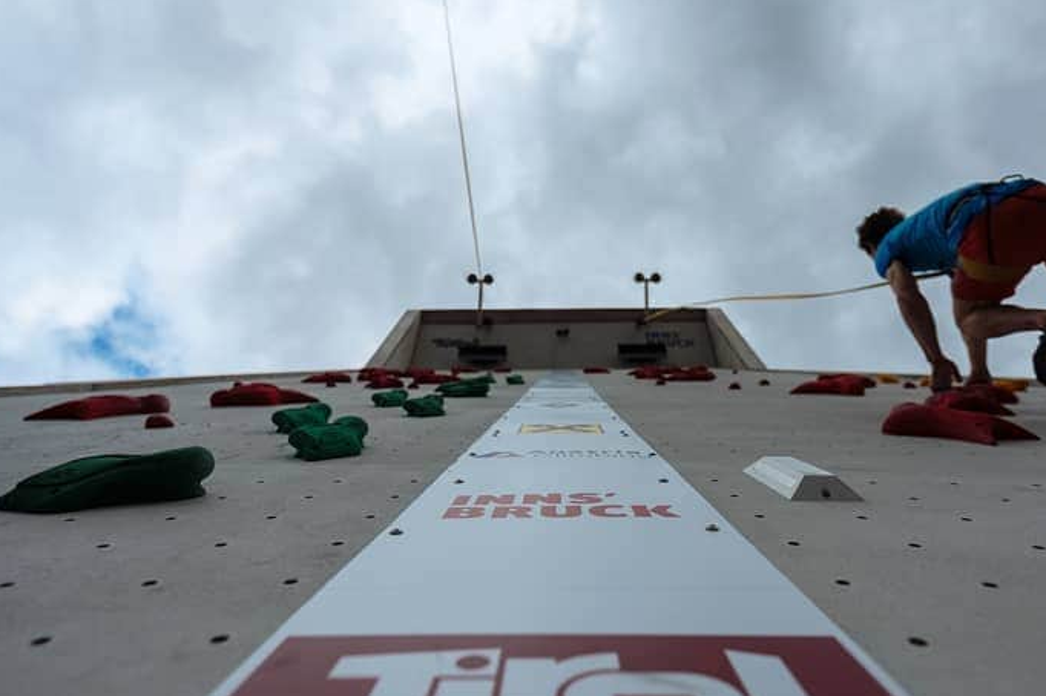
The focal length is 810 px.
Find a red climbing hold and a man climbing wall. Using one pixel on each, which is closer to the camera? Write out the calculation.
Red climbing hold: pixel (951, 425), depth ≈ 158.8 cm
Man climbing wall: pixel (1000, 264), depth ≈ 203.5 cm
Compare the depths: 158.8 < 203.5
Answer: red climbing hold
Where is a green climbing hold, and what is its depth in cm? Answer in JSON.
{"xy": [111, 482], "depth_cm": 104.5}
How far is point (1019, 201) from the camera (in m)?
1.968
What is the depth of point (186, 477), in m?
1.074
